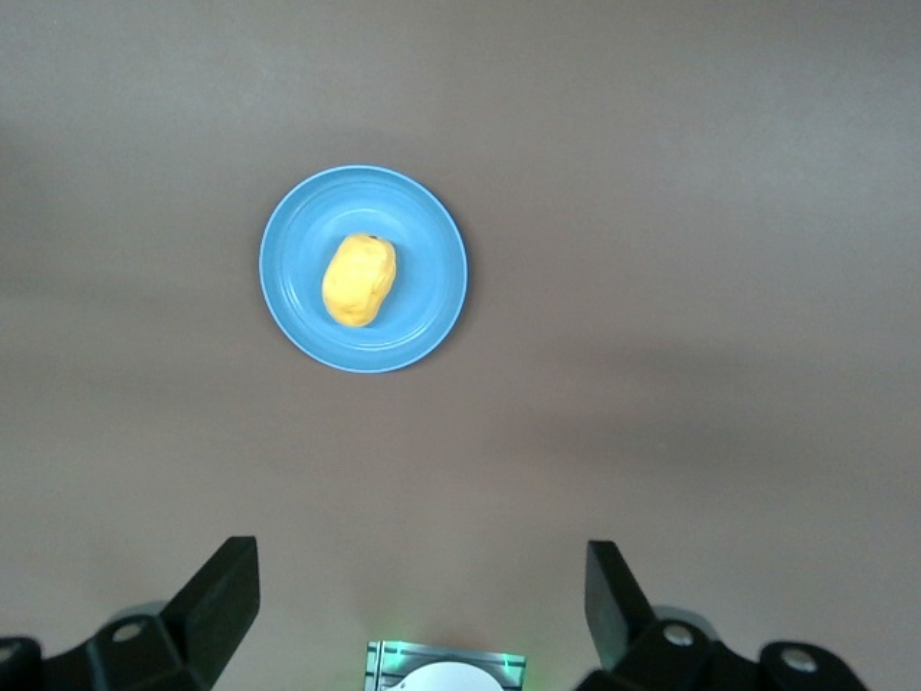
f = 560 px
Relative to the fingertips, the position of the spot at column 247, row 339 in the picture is higher.
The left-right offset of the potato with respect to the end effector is 3 inches to the left.
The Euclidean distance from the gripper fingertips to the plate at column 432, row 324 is 16 inches.
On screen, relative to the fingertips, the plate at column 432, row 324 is higher.
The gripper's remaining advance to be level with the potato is 14 inches.
